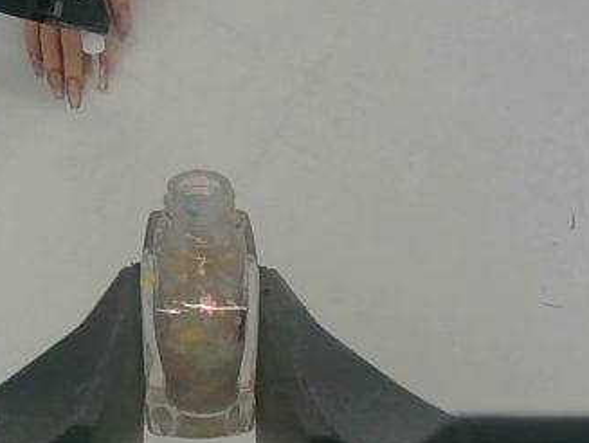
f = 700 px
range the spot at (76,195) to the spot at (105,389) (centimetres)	41.9
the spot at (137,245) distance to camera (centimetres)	46.7
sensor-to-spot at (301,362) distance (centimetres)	9.5
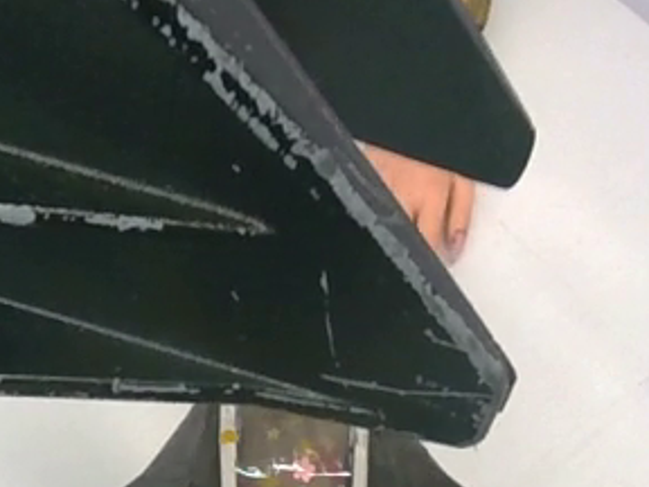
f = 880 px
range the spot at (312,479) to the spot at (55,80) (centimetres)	6.1
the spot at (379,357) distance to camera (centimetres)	10.2
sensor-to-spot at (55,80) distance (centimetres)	9.1
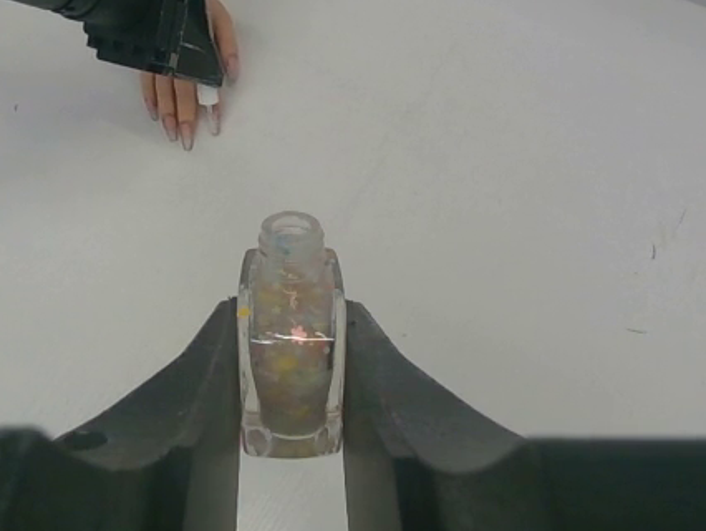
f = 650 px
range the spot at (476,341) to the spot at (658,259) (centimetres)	15.6
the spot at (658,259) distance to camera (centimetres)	49.5
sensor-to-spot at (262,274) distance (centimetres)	12.3
